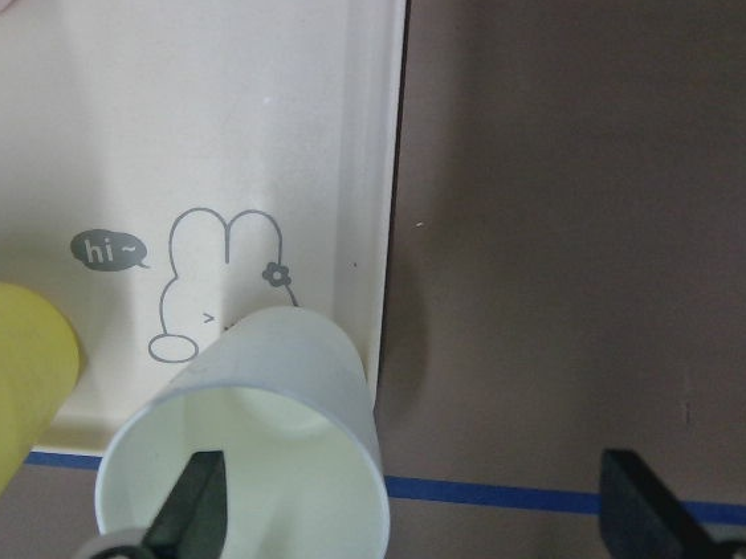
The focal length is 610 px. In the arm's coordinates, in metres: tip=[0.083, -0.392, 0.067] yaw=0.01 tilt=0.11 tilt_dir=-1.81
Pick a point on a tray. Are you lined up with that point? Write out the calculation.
Tray: pixel (172, 118)
Going straight down, the gripper lands at: (410, 348)
Error right in the image ≈ -0.082 m
Error up in the image ≈ 0.089 m
Image right, in the arm's axes = (cos(yaw), sin(yaw)) = (cos(0.01), sin(0.01)) = (1.000, 0.010)
Image up, in the arm's axes = (-sin(yaw), cos(yaw)) = (-0.010, 1.000)
Move = error right · image right + error up · image up = -0.082 · (1.000, 0.010) + 0.089 · (-0.010, 1.000) = (-0.083, 0.088) m
New position = tip + move = (0.083, -0.392) + (-0.083, 0.088) = (0.000, -0.304) m
Distance to move = √((-0.083)² + 0.088²) = 0.121 m
Lined up (within 0.02 m)? 0.121 ≥ 0.02, so no
